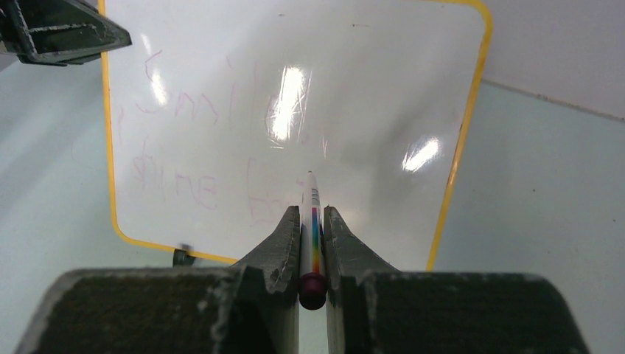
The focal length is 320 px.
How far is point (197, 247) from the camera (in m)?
0.349
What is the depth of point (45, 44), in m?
0.287
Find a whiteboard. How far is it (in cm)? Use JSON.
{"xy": [263, 91], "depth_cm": 29.6}
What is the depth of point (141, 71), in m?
0.305
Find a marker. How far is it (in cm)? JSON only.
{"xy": [313, 284], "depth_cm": 9.1}
